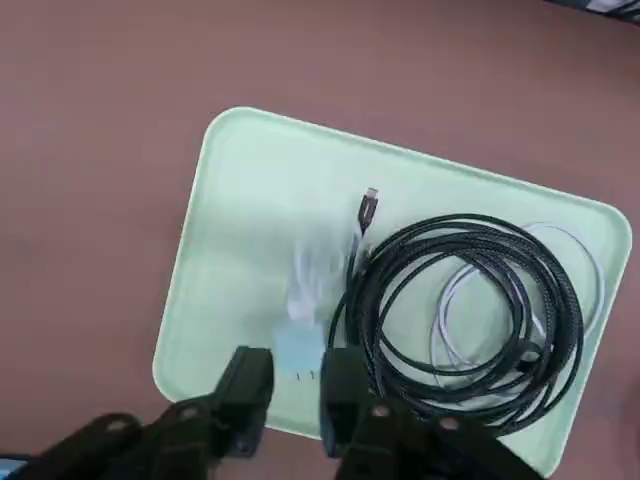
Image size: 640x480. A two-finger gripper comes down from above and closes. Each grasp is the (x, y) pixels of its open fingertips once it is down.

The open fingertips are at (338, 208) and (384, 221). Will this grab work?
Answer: Yes

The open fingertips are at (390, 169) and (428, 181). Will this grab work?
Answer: No

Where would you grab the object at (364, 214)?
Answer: [[342, 209], [380, 220]]

